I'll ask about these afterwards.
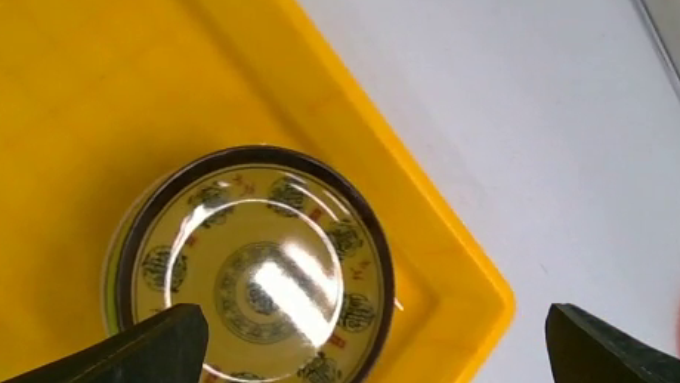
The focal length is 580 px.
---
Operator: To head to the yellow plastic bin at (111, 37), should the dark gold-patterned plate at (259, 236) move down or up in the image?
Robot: Up.
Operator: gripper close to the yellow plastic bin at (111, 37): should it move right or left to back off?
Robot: Right.
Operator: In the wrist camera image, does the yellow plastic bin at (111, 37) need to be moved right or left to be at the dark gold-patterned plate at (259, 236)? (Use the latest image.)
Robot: Right.
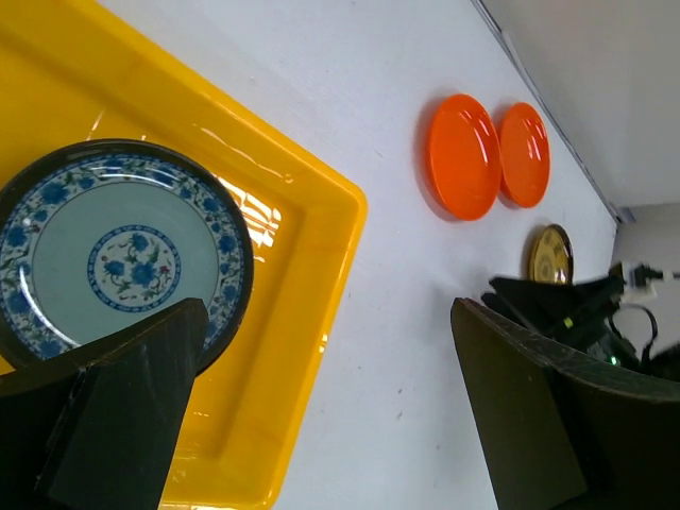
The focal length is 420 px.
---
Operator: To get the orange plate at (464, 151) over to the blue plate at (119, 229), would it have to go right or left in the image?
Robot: Left.
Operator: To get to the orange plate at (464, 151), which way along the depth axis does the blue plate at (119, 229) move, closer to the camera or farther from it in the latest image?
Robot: Farther.
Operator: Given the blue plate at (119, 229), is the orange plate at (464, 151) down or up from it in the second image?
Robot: Up.
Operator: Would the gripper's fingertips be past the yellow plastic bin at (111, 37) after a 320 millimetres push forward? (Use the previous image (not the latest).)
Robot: Yes.
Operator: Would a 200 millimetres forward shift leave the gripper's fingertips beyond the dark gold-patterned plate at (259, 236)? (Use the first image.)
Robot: Yes.
